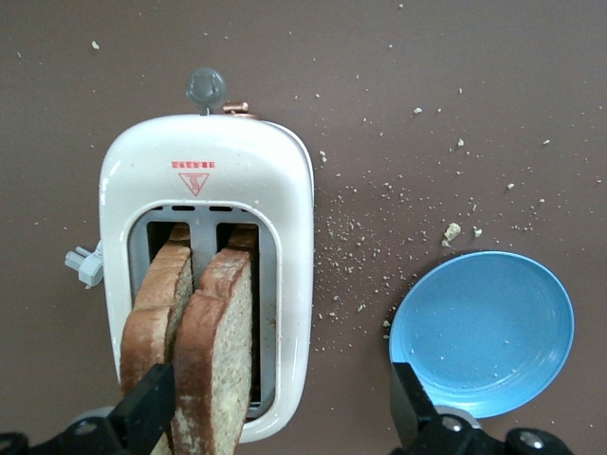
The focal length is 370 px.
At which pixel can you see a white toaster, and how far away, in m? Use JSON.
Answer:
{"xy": [285, 170], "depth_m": 0.210}

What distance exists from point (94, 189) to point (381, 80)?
0.990 feet

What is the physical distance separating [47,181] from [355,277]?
1.073 feet

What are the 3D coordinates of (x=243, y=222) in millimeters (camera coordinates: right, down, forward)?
(-38, -6, 218)

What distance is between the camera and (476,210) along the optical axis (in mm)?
381

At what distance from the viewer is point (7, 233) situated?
1.227ft

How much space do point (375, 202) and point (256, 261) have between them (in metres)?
0.185

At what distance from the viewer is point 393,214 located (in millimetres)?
380

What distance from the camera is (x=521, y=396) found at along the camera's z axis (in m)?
0.410

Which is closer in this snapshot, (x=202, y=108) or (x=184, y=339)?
(x=184, y=339)

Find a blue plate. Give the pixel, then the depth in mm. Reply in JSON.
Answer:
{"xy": [493, 331], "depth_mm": 409}

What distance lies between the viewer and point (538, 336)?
405mm

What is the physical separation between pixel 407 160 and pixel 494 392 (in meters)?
0.287

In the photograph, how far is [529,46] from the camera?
0.344 m

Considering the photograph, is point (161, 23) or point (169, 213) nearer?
point (169, 213)

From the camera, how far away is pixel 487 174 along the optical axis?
372 millimetres

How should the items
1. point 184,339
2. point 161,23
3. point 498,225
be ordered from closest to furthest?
1. point 184,339
2. point 161,23
3. point 498,225

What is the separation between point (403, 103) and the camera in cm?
35.4

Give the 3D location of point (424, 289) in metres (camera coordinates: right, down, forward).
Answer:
(0.124, 0.061, 0.386)
